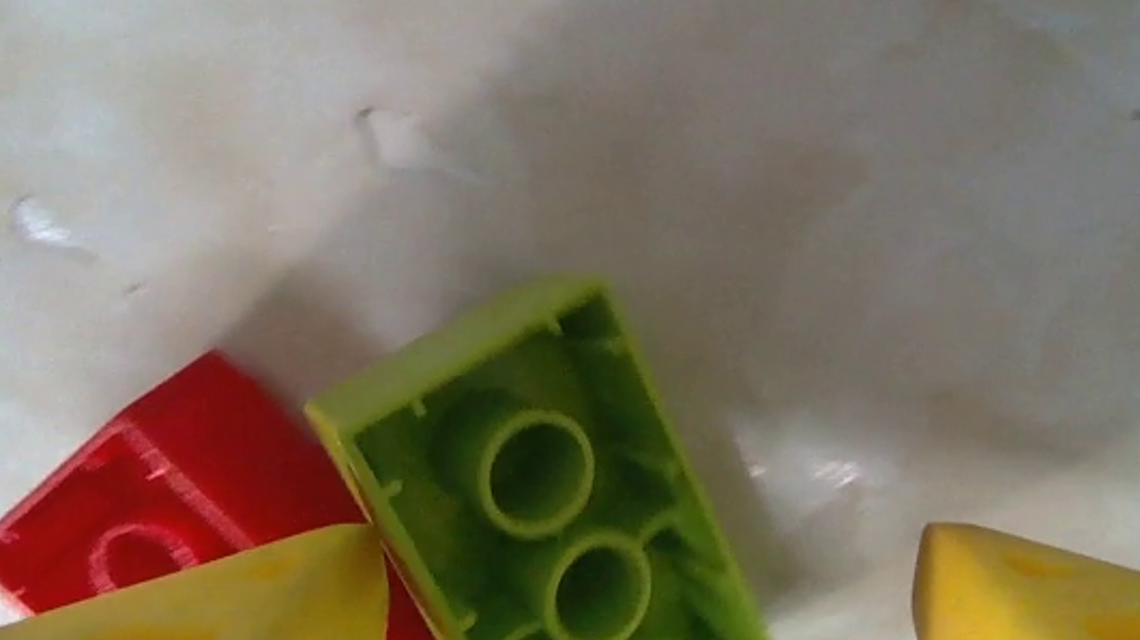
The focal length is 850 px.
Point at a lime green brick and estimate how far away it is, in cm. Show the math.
Location: (509, 454)
Edge pixels: (435, 624), (700, 492)
Span in pixels = √((700 − 435)² + (624 − 492)²) = 296 px
Physical span ≈ 3.3 cm
Depth = focal length × physical span ÷ span in pixels = 850 × 3.3 ÷ 296 = 9.5 cm
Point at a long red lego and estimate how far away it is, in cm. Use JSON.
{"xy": [205, 473], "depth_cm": 9.7}
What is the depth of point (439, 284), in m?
0.111
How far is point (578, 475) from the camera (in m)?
0.096
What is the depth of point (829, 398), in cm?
11.1
